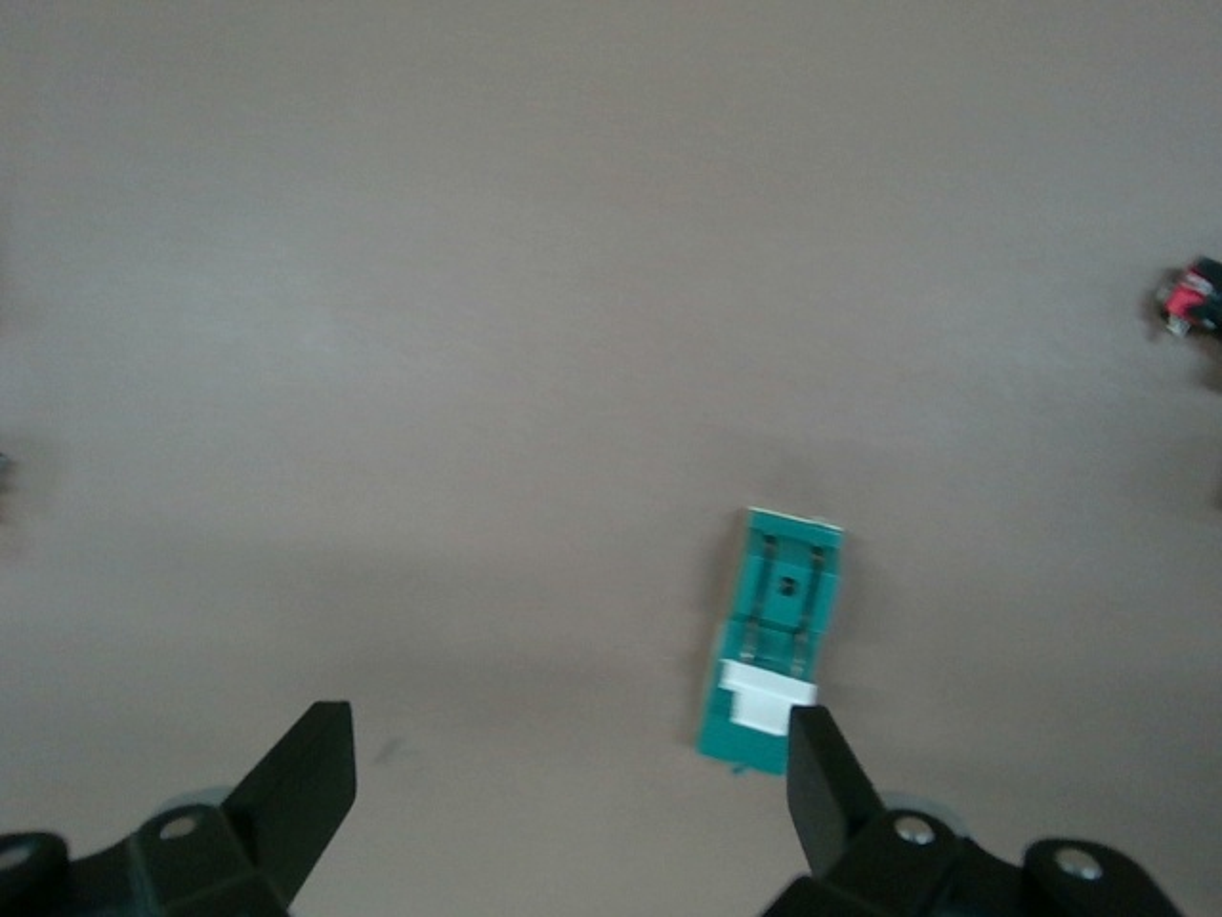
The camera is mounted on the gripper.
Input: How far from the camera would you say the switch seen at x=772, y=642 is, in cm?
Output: 33.5 cm
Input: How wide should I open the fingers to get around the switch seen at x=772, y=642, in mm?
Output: 46 mm
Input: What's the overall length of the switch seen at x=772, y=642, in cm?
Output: 12.1 cm
